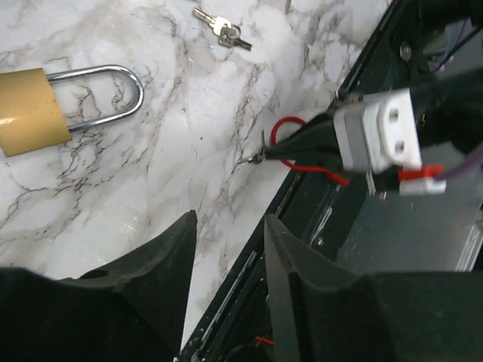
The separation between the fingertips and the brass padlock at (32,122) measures 17.6 centimeters.
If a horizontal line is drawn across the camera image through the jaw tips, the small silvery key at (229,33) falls above it.
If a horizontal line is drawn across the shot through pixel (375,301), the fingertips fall above it.
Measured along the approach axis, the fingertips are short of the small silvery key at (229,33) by 23.9 centimeters.
